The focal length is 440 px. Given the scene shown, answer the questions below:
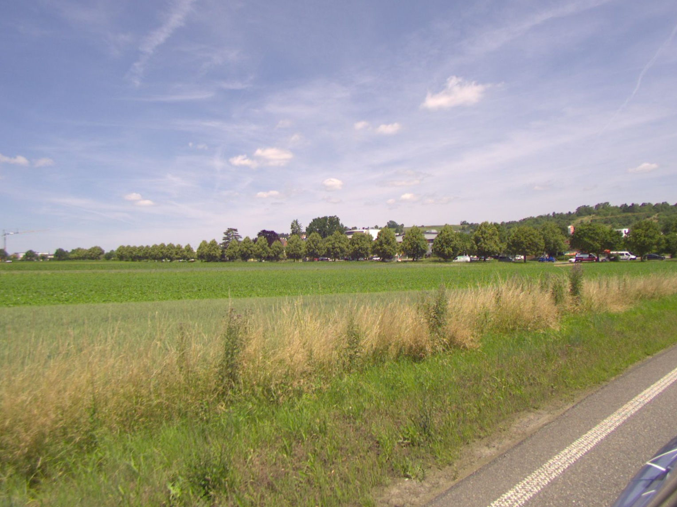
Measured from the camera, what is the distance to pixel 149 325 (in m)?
10.3

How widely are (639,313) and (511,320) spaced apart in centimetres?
450

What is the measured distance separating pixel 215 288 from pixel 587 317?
80.9 feet

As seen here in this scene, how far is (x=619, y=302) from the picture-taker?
1112cm

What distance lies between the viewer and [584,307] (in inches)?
397

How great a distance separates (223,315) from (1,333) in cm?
576

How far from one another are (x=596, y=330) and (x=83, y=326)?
423 inches

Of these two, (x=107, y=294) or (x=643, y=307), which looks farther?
(x=107, y=294)

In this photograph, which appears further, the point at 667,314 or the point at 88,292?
the point at 88,292

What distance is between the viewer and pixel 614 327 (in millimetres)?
8485

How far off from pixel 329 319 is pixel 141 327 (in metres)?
4.75

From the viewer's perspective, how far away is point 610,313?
384 inches

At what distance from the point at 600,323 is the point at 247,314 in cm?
874

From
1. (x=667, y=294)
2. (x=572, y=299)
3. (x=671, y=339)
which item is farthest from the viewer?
(x=667, y=294)

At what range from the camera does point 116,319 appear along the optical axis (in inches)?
462

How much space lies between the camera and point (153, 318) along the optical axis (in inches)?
476

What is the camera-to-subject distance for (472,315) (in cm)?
745

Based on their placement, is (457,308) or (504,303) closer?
(504,303)

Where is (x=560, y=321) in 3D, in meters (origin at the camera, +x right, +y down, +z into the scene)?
(4.11, 1.23, 8.57)

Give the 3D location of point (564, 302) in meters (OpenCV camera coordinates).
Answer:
(4.43, 0.93, 9.08)

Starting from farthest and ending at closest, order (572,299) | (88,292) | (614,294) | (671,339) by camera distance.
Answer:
1. (88,292)
2. (614,294)
3. (572,299)
4. (671,339)

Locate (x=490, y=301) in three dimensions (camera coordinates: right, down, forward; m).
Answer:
(2.96, 0.91, 8.91)

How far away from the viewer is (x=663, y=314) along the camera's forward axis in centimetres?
1013
